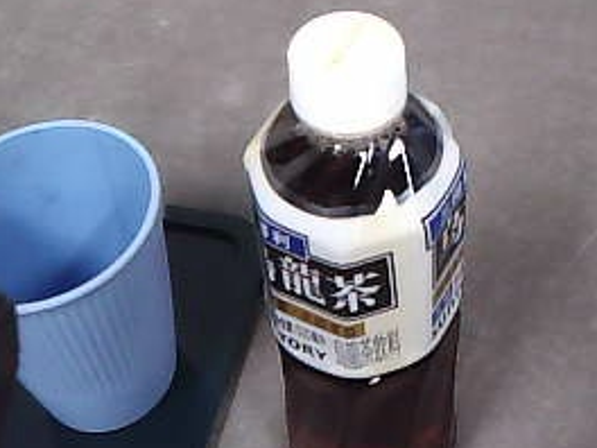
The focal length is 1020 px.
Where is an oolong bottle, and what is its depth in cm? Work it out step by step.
Pixel: (358, 263)
Opposite edges: (266, 276), (465, 244)
Size in pixels = √((465 − 266)² + (276 − 244)²) = 202 px
True size ≈ 5.8 cm
Distance = focal length × true size / size in pixels = 1020 × 5.8 / 202 = 29.3 cm
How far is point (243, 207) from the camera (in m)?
0.477
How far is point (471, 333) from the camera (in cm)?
42.8
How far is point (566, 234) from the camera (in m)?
0.460
